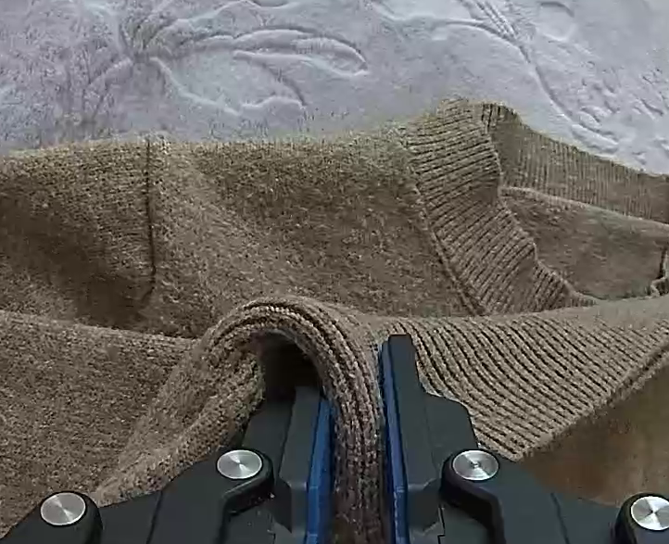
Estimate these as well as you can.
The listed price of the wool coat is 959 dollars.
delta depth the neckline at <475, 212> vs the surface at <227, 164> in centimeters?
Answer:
3.1 cm
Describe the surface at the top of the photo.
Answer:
It is a soft, pale grey, plush fabric with an embossed leaf-like pattern.
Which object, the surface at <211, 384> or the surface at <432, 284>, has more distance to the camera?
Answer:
the surface at <432, 284>
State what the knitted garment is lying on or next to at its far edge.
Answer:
The knitted garment is lying next to or on a pale, plush, patterned fabric.
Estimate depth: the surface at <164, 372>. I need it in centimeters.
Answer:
11.8 cm
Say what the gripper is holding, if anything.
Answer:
A fold of brown ribbed knitwear
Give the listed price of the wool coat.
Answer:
959 dollars
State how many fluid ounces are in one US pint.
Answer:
There are 16 US fluid ounces in one US pint.
